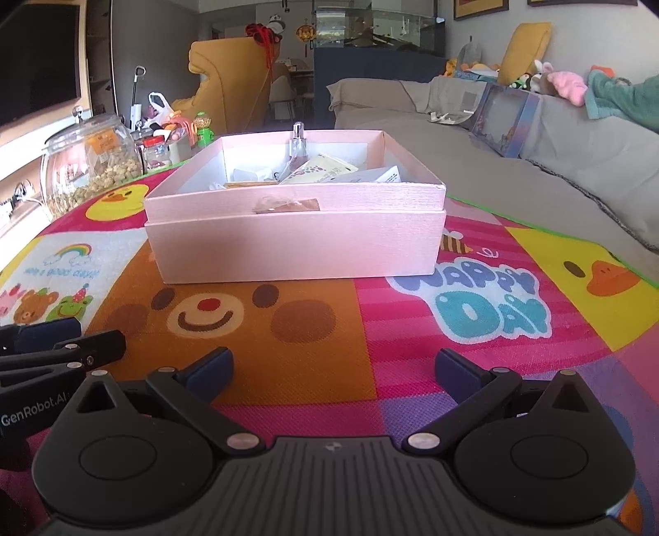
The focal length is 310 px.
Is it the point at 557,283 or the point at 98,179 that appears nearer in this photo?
the point at 557,283

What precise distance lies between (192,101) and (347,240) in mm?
2125

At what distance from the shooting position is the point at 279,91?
316.4 centimetres

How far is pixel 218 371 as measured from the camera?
109 millimetres

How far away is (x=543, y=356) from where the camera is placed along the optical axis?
16.0 centimetres

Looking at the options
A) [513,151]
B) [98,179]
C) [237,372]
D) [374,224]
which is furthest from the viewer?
[513,151]

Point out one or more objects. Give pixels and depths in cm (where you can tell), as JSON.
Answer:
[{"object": "yellowish packet", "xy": [319, 169], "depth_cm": 27.7}, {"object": "small clear bottle", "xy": [297, 146]}, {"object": "pink box", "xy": [297, 248], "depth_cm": 19.6}]

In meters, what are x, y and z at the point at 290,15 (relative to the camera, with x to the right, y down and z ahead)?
(-0.739, -4.548, 3.816)

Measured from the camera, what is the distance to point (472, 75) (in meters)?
1.25

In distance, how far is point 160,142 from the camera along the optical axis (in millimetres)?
699

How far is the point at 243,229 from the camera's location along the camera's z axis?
0.19 metres

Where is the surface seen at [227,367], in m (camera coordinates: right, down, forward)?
(-0.043, 0.036, 0.116)

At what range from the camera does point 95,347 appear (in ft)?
0.41

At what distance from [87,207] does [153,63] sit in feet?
12.21

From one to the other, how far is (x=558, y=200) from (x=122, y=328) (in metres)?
0.78

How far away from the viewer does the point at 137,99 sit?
248.8 centimetres

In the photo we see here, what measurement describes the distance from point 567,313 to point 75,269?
0.45 meters

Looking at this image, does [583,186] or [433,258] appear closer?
[433,258]
